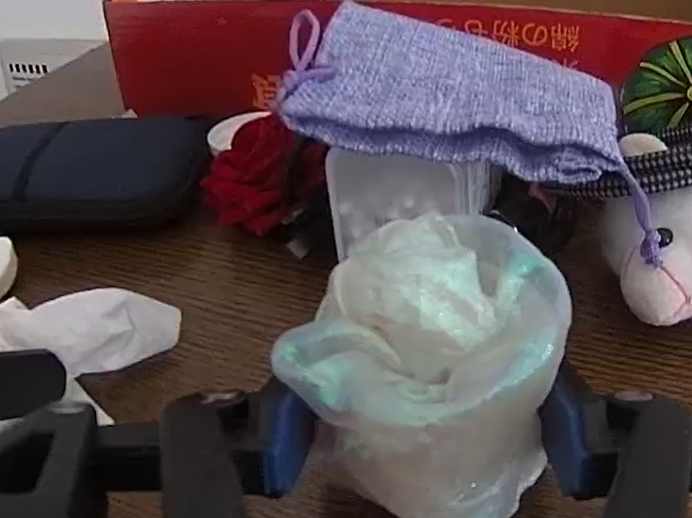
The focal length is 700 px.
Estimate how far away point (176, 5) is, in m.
0.314
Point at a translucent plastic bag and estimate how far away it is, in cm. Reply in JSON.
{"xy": [428, 356], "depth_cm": 10.9}
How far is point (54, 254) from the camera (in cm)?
25.9
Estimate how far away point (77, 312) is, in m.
0.186
